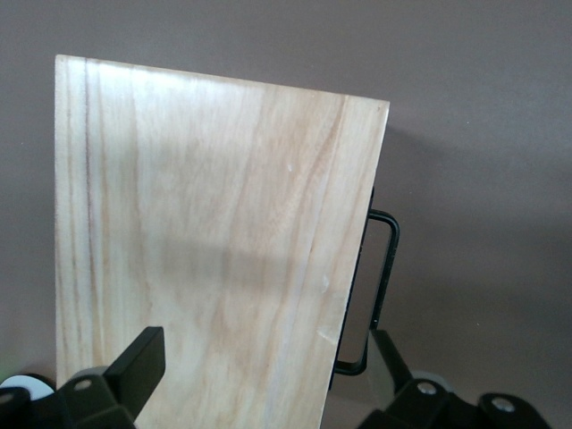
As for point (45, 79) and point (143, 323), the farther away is point (45, 79).
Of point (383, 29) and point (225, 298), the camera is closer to point (225, 298).
